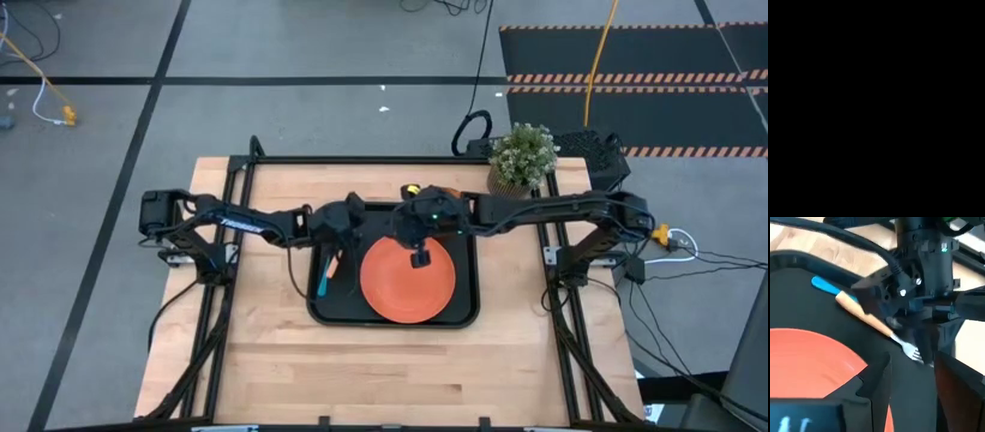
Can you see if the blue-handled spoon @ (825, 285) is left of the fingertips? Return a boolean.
True
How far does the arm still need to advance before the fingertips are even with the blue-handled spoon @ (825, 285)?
9.1 inches.
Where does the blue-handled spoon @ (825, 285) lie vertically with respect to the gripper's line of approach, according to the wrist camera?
Up by 0.2 inches.
